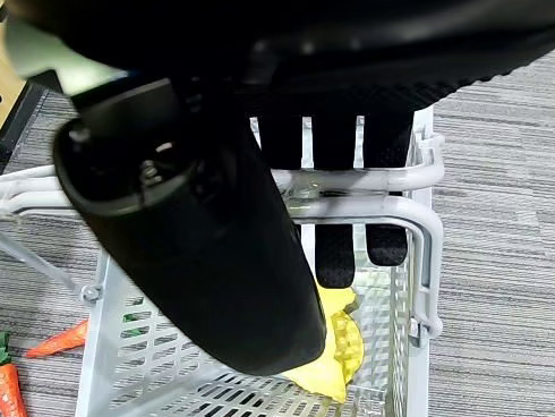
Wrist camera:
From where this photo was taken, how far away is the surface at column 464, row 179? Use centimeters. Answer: About 75.1 centimeters from the camera.
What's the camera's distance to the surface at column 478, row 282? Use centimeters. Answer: 64.2 centimeters or so.
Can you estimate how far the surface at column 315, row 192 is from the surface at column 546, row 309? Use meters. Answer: About 0.739 meters, straight-line.
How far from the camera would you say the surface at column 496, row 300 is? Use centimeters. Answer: It's roughly 62.4 centimeters from the lens.
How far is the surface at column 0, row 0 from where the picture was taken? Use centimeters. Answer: Approximately 72.4 centimeters.
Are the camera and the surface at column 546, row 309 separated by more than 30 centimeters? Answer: yes
